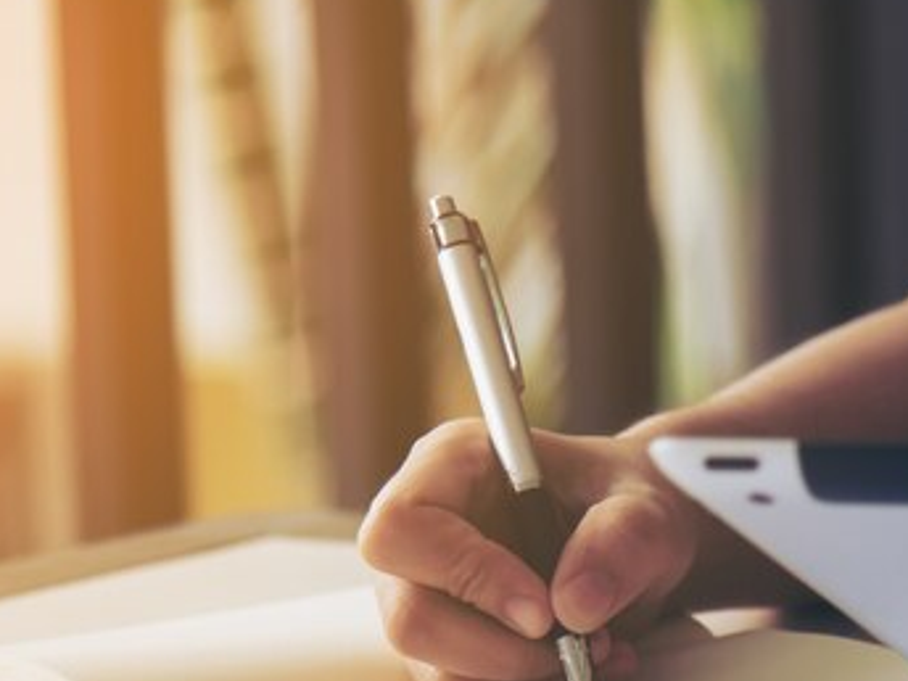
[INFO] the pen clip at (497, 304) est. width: 0.5 cm
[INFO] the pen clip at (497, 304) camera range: 100.6 cm
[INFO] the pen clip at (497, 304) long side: 4.4 cm
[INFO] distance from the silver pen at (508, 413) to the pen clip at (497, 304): 3.5 cm
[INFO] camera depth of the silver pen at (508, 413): 98.4 cm
